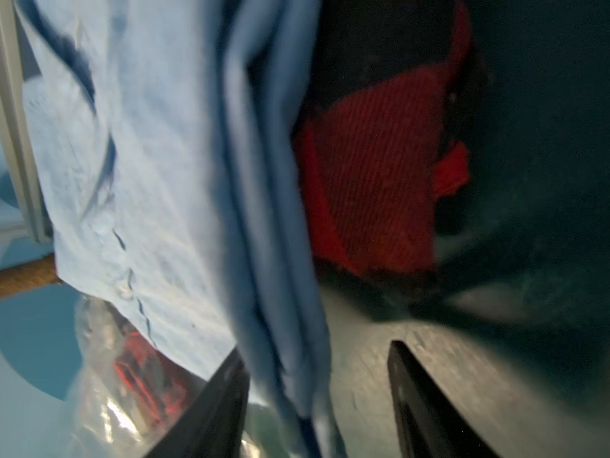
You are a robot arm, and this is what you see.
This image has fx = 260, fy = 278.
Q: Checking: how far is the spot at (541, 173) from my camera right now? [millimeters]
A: Approximately 64mm
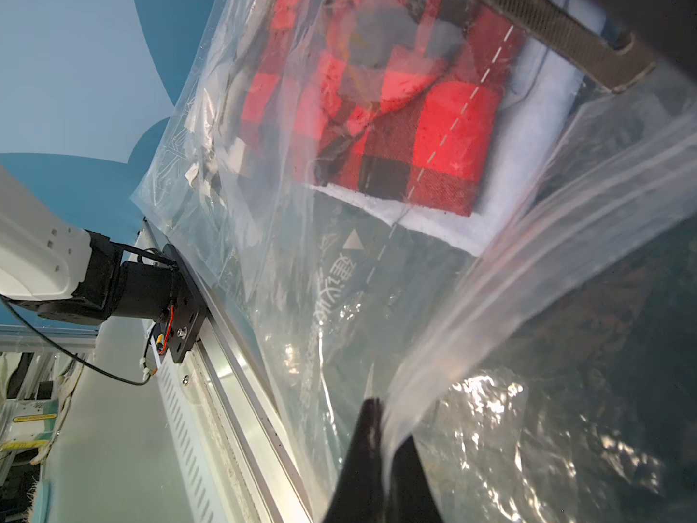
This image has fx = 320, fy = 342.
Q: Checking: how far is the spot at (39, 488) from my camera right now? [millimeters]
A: Approximately 749mm
